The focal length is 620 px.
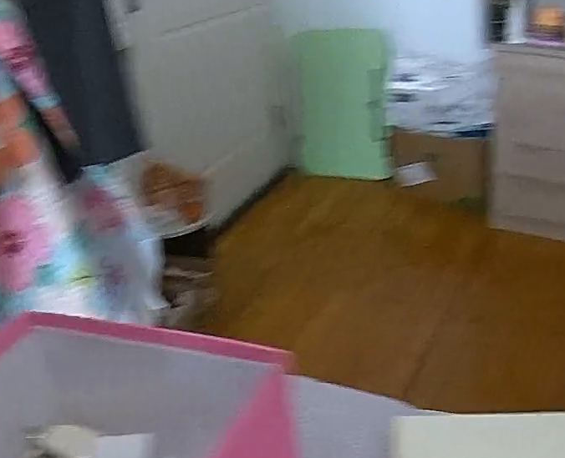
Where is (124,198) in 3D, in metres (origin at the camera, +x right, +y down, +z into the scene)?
(-0.311, -0.068, 1.224)

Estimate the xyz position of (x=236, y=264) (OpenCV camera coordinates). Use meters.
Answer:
(-0.144, 0.112, 1.985)

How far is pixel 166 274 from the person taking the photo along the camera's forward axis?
1.631 m

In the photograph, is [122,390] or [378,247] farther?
[378,247]

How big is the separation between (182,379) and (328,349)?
120.6 centimetres

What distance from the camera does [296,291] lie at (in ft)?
5.928

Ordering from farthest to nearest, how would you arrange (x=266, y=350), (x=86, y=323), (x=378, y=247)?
(x=378, y=247) → (x=86, y=323) → (x=266, y=350)

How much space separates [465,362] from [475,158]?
84.9 cm

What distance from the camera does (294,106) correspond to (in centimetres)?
254.3

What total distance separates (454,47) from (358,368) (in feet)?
4.059

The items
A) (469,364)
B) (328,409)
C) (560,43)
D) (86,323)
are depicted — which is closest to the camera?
(86,323)

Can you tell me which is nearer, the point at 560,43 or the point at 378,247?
the point at 560,43

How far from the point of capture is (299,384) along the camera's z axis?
472 millimetres

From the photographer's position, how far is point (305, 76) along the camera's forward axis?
2.459m

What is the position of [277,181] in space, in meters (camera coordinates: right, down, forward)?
(-0.023, -0.197, 2.563)

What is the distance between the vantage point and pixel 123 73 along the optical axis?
92.7cm

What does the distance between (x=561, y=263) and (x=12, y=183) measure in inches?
59.58

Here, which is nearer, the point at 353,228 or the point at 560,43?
the point at 560,43

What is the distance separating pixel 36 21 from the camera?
90.6 cm

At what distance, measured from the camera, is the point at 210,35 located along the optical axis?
2050 millimetres

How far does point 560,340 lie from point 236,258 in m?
1.042

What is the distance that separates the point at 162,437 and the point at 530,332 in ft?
4.325

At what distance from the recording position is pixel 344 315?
1.662m
